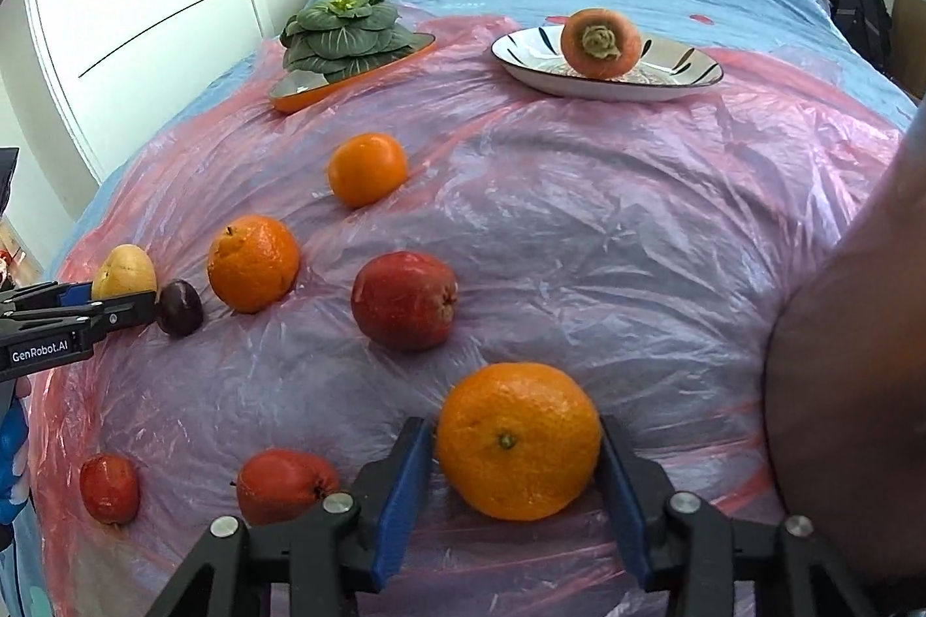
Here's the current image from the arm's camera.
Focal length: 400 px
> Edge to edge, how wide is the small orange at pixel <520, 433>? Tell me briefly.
Around 4.2 cm across.
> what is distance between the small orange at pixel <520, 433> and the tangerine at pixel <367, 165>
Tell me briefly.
Somewhere around 14.9 cm.
